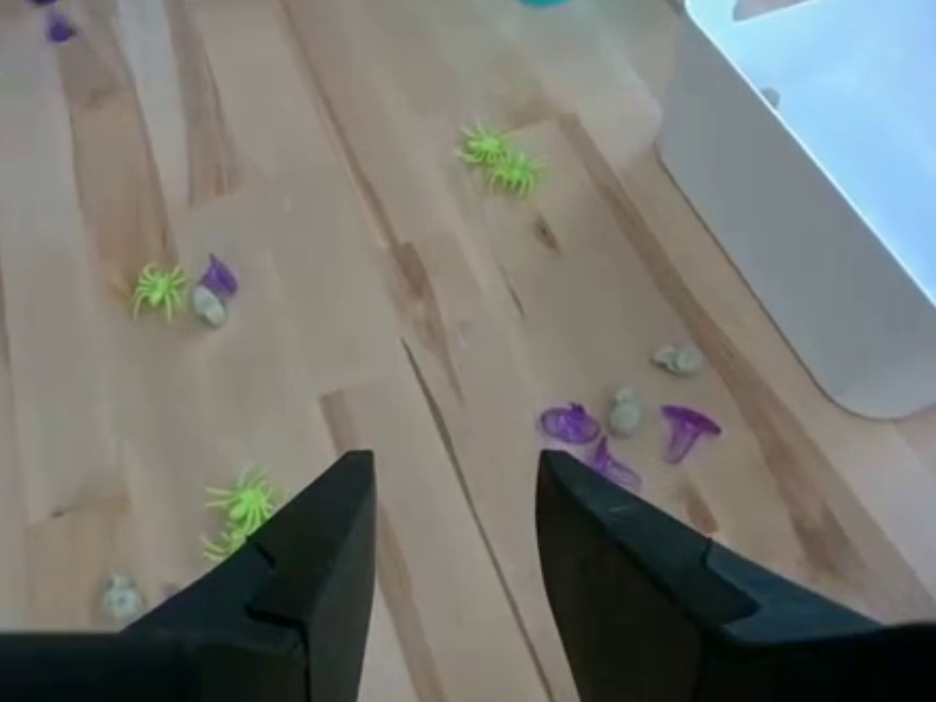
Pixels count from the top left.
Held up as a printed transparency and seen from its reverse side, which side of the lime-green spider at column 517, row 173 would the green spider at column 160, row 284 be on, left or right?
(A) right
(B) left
A
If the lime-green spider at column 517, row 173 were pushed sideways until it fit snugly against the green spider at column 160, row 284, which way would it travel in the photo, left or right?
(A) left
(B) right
A
